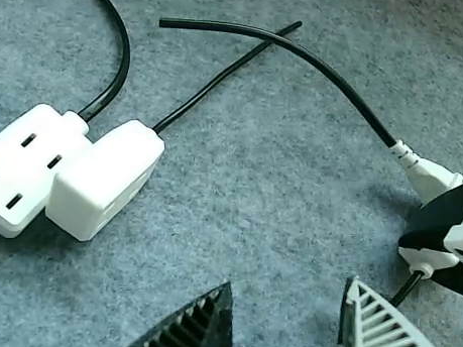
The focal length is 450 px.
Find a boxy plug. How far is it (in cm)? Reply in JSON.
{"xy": [103, 181], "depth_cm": 16.5}
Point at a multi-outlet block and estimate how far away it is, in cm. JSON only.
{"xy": [7, 169], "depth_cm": 16.8}
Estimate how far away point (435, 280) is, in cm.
21.8
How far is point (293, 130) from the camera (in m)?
0.24
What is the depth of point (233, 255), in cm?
20.6
